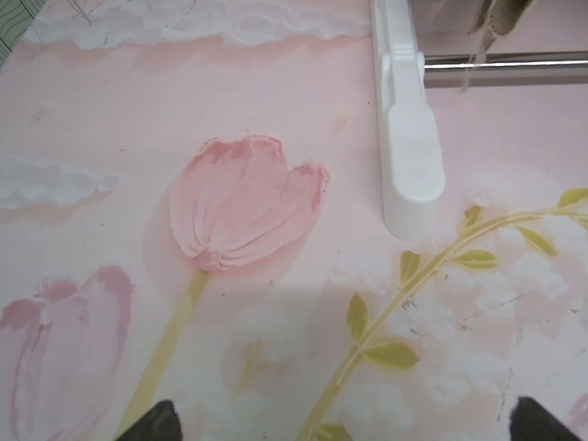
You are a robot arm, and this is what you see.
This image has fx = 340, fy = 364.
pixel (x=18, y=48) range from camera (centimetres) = 37.9
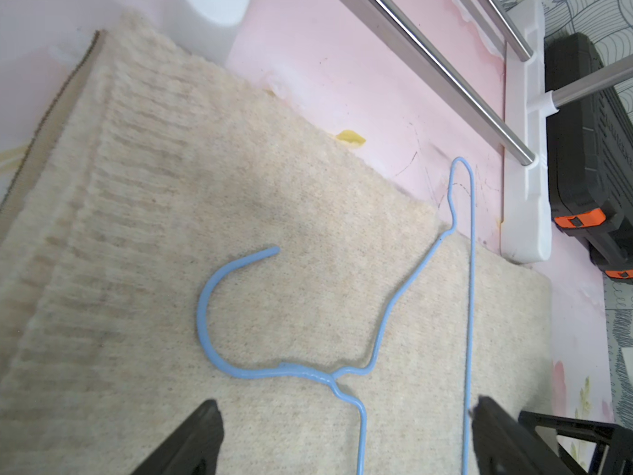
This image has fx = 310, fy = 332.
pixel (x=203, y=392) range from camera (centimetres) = 13.9
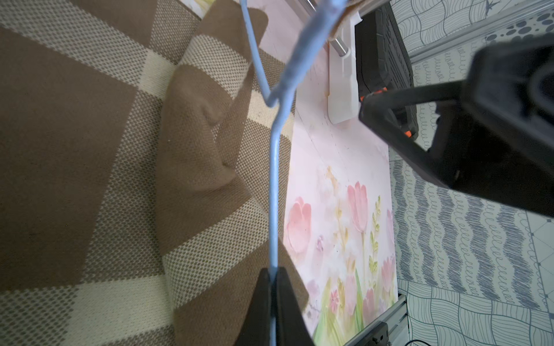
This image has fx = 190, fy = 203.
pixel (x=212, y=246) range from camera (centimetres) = 12.8
